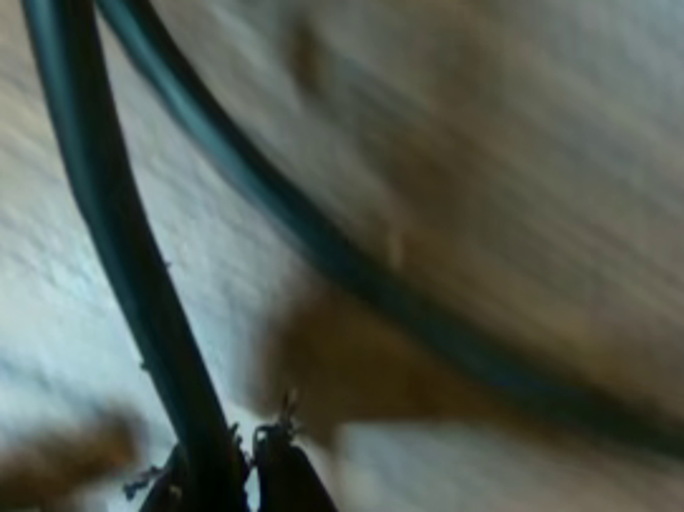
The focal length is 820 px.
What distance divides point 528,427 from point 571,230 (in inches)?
1.05

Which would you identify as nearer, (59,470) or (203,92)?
(203,92)

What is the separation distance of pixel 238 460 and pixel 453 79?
1.89 inches

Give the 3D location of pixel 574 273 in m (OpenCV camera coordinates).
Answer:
(0.027, 0.002, 0.100)

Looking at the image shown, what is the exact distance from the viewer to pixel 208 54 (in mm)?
94

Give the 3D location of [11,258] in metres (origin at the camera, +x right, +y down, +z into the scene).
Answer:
(-0.045, 0.000, 0.107)

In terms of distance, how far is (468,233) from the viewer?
0.10 m

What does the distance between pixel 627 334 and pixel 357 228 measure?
0.112 feet

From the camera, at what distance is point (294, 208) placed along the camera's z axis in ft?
0.33

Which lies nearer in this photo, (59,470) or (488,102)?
(488,102)

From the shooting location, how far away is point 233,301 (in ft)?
0.35

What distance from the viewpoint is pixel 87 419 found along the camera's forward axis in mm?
115

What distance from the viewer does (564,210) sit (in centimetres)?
9.7

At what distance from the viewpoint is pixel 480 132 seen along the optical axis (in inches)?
3.73

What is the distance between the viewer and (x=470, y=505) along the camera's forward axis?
0.11m

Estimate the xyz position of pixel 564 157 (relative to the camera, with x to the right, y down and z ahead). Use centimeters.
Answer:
(2.5, -1.1, 9.5)

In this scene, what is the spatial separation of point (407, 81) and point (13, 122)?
0.05 metres

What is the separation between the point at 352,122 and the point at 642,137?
3.2 cm

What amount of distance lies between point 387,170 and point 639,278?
3.2 cm

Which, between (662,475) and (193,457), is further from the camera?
(662,475)

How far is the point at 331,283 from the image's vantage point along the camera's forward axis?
10.4 cm
